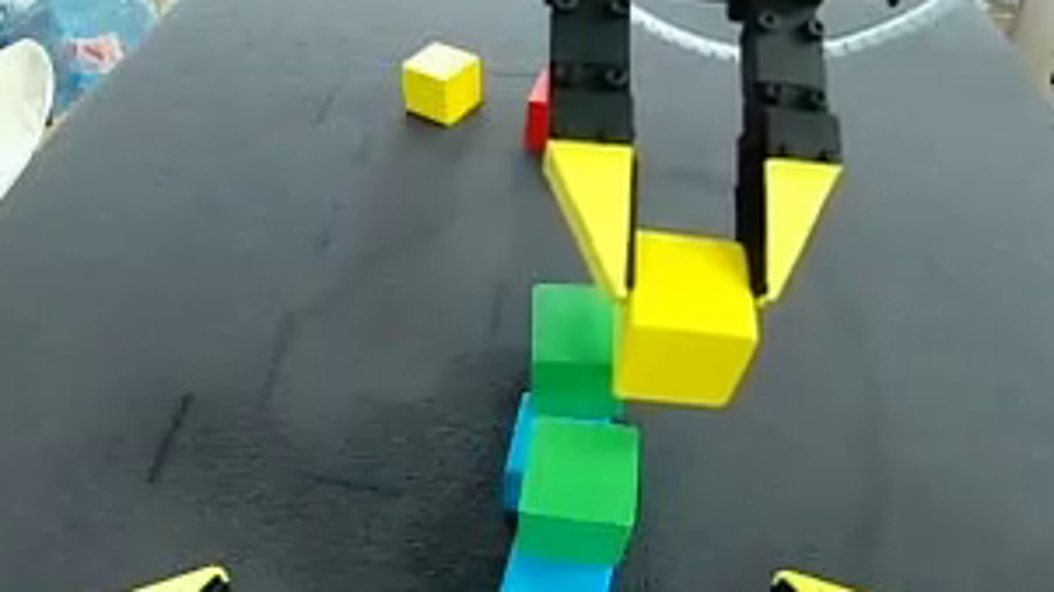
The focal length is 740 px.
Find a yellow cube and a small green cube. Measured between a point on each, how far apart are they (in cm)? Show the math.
Yellow cube: at (691, 306), depth ≈ 17.1 cm
Small green cube: at (583, 471), depth ≈ 19.4 cm
Offset in the image plane ≈ 5.0 cm
Depth offset = 19.4 - 17.1 = 2.3 cm
Total distance = √(offset in the image plane² + depth offset²) = √(5.0² + 2.3²) = 5.5 cm
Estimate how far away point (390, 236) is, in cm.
33.4
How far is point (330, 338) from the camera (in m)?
0.298
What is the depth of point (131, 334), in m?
0.298
